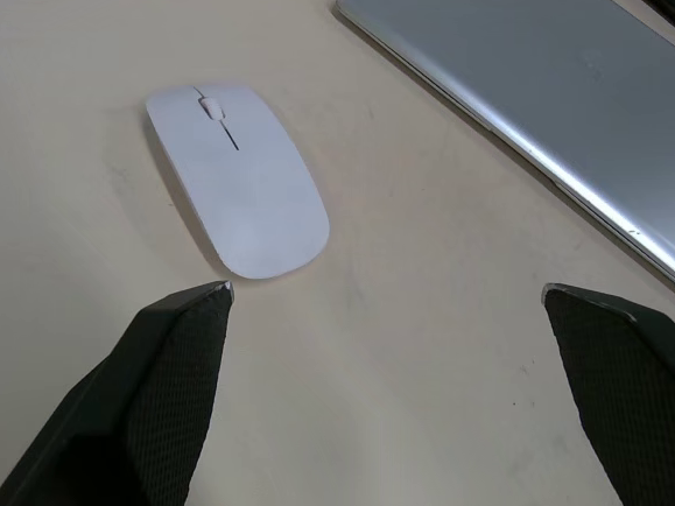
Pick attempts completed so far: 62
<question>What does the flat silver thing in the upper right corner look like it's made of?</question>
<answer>Metal, probably aluminium</answer>
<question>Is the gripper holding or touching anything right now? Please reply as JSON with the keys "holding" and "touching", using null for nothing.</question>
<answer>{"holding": null, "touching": null}</answer>
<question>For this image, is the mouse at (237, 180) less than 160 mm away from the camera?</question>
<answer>no</answer>
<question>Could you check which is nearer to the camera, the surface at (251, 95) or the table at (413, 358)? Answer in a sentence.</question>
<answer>Depth-wise, of the surface at (251, 95) and the table at (413, 358), the nearer is the table at (413, 358).</answer>
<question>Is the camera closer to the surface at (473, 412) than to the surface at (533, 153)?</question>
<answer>yes</answer>
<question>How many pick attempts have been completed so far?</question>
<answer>62 pick attempts</answer>
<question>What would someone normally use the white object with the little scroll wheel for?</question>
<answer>Moving a computer's cursor and clicking</answer>
